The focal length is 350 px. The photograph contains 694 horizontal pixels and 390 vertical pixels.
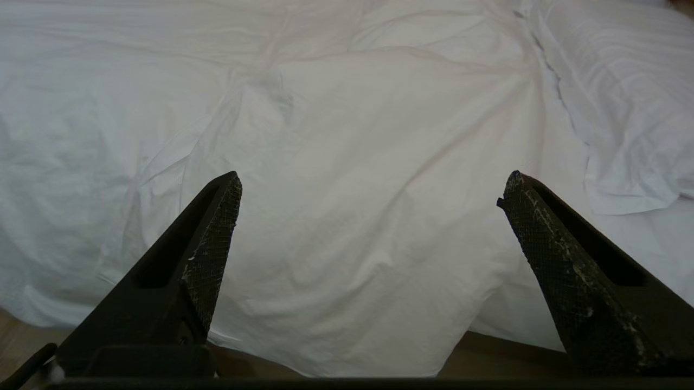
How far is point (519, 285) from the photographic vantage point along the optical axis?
1.735 ft

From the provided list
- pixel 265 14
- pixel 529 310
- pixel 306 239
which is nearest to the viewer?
pixel 306 239

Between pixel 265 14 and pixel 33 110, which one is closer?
pixel 33 110

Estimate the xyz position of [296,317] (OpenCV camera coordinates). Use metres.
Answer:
(-0.068, 0.164, 0.468)

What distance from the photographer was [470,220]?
0.432 m

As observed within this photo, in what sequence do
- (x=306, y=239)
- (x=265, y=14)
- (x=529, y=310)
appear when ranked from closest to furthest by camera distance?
(x=306, y=239), (x=529, y=310), (x=265, y=14)

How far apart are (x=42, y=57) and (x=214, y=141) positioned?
368mm

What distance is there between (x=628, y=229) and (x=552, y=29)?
25.18 inches

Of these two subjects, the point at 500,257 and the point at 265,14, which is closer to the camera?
the point at 500,257

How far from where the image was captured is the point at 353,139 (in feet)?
1.494

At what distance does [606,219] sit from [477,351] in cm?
53.2

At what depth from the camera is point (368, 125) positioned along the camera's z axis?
18.19 inches

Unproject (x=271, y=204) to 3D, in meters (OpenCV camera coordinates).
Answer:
(-0.095, 0.011, 0.439)

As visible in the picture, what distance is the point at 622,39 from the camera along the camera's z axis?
2.570 feet

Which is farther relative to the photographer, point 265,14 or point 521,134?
point 265,14

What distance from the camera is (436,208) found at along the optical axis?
43.6 centimetres

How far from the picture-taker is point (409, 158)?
452 mm

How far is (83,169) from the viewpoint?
0.472 meters

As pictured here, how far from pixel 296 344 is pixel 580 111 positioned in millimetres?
675

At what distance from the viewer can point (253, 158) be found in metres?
0.474

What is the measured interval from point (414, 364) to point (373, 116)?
34.9 cm

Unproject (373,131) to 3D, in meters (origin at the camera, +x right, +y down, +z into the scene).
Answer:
(0.035, -0.085, 0.461)

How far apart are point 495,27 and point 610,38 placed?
36.9cm
